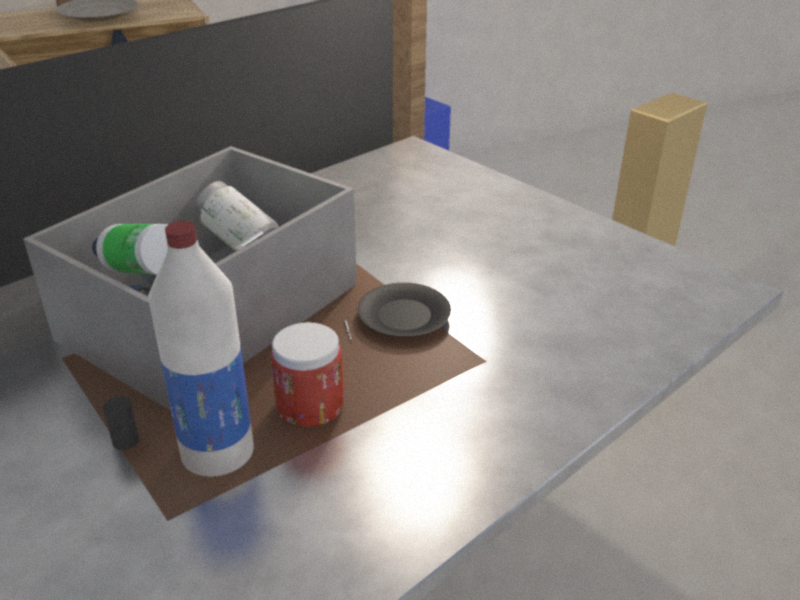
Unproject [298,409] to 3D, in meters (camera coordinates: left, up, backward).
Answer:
(0.126, -0.136, -1.009)

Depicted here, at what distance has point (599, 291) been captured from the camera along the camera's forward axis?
1.293 meters

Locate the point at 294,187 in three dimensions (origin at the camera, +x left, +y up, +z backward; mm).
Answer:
(166, 177, -1278)

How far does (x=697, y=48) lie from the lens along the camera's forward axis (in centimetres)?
418.9

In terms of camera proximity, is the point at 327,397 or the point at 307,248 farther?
the point at 307,248

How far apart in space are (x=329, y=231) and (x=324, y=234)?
1.1 centimetres

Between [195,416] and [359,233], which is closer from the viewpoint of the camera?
[195,416]

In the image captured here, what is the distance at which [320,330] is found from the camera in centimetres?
102.2

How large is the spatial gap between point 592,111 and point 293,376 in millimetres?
3492

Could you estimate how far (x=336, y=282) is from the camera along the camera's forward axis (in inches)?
49.55

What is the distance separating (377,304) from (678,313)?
462 millimetres

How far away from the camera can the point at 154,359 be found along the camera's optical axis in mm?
1017

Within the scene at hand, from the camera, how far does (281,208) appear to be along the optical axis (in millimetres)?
1321

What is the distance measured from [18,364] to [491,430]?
662 mm

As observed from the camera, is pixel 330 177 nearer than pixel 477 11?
Yes

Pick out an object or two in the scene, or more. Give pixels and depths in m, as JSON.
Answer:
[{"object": "jar", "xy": [307, 374], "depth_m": 0.979}, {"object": "bottle", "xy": [201, 356], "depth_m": 0.862}]

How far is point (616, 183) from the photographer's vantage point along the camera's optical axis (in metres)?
3.643

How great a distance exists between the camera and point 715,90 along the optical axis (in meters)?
4.393
